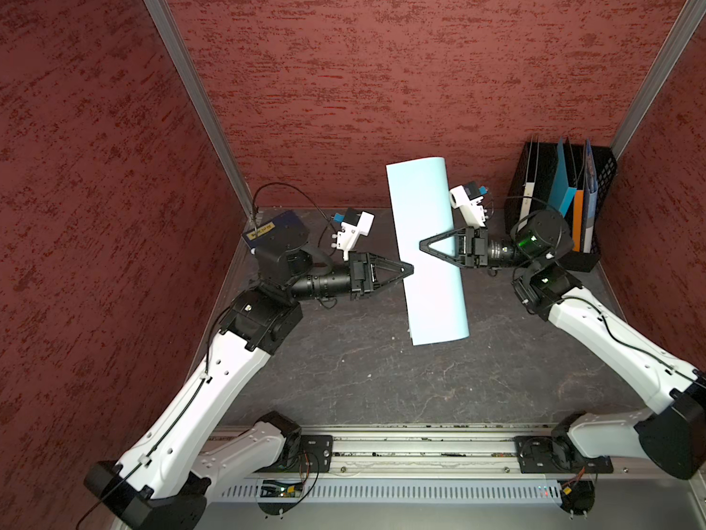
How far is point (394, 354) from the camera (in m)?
0.898
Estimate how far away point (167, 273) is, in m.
0.826
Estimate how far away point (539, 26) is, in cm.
80.0
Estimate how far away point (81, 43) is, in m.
0.601
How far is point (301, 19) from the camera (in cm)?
78.9
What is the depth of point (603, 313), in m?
0.501
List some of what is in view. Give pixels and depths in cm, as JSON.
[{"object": "blue patterned book", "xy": [589, 192], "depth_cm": 86.7}, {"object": "aluminium front rail", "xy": [367, 466], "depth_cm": 74.3}, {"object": "orange book", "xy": [577, 221], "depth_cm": 93.7}, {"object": "dark blue box", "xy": [284, 235], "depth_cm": 46.6}]
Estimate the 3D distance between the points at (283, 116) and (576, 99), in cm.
81.9
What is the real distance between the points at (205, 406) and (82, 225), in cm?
44.6
